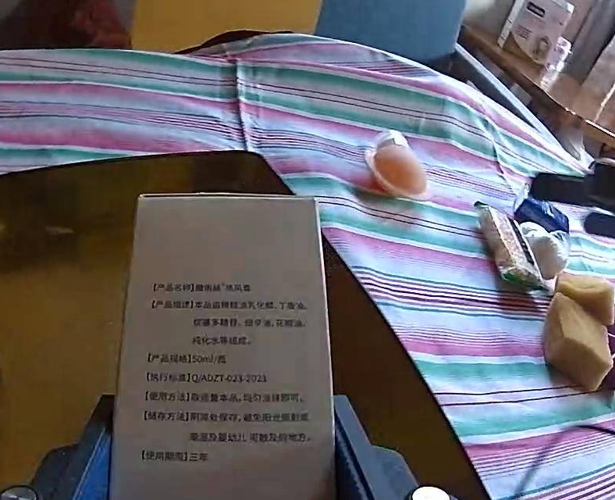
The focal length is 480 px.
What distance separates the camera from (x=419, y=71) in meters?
0.597

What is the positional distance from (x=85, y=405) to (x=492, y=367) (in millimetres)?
277

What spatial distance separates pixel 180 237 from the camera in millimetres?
121

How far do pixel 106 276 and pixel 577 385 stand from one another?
38.4cm

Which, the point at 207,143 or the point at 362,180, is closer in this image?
the point at 207,143

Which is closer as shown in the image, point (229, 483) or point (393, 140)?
point (229, 483)

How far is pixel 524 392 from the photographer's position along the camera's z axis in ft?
1.072

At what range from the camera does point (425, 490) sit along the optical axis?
79 mm

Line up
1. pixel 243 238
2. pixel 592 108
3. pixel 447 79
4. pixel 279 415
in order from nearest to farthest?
pixel 279 415, pixel 243 238, pixel 447 79, pixel 592 108

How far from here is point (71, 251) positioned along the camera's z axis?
275mm

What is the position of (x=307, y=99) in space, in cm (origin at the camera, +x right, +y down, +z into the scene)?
(0.4, -16.6, 51.5)

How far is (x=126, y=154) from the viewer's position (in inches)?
14.18

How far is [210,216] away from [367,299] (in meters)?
0.140

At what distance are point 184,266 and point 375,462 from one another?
6.6cm

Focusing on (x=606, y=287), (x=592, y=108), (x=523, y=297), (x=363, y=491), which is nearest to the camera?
(x=363, y=491)

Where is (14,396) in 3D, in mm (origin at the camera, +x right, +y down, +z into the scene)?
(-146, 74, 200)

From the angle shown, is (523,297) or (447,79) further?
(447,79)

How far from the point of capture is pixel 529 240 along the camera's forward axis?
18.04 inches

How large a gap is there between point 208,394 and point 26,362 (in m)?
0.171

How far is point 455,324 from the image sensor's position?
0.351 meters

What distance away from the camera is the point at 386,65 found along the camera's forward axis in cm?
59.3

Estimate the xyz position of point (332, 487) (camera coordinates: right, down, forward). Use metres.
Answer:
(0.007, 0.051, 0.094)

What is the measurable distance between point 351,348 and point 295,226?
0.487 ft
